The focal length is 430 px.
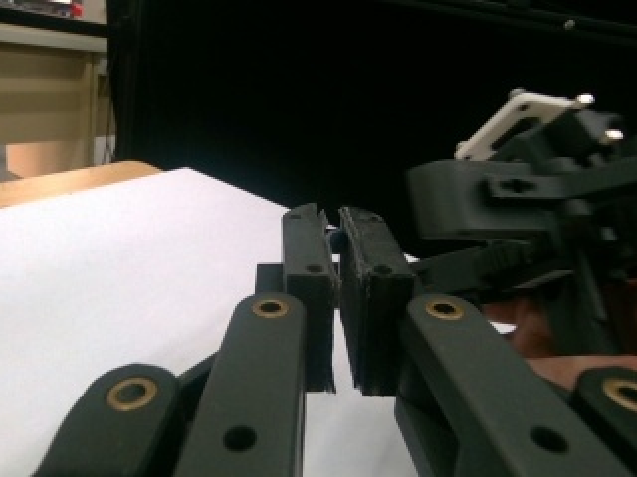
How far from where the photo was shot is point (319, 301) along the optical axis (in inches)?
3.28

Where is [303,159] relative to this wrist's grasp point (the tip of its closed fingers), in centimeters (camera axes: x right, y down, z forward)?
(-3.8, -18.0, 87.0)

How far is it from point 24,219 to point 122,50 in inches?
47.55

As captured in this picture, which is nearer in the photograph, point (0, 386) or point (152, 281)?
point (0, 386)

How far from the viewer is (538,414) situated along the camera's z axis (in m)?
0.06

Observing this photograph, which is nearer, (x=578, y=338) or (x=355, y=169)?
(x=578, y=338)

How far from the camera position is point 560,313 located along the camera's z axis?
18.3cm

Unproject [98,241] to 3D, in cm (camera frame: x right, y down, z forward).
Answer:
(-20.5, 0.3, 38.7)

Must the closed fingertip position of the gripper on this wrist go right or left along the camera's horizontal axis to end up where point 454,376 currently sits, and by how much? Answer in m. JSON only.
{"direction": "right", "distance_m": 0.017}

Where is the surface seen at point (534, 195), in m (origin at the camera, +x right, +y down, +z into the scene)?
(0.067, -0.013, 0.140)

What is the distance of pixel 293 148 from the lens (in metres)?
1.00

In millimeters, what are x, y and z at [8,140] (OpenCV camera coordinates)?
(-1144, -365, 1503)

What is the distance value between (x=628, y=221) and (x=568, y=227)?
2.7 centimetres

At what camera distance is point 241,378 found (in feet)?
0.19

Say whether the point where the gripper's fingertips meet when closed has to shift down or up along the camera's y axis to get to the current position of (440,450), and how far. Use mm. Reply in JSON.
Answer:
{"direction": "down", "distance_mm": 33}

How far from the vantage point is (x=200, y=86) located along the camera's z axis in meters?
1.17

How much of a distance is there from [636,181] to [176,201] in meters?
0.46

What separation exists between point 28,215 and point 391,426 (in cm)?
37.5

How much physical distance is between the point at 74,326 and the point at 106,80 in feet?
5.69

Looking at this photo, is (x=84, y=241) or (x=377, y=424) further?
(x=84, y=241)

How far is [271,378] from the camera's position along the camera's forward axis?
0.06 meters

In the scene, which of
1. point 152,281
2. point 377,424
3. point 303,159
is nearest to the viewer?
point 377,424

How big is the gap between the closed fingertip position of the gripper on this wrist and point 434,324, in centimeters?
4.5

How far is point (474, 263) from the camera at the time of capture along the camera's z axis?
20.7cm

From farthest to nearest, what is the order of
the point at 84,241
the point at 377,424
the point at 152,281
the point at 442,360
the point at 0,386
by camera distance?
the point at 84,241, the point at 152,281, the point at 377,424, the point at 0,386, the point at 442,360

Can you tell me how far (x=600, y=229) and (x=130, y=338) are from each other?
0.885 feet

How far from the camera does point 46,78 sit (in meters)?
1.53
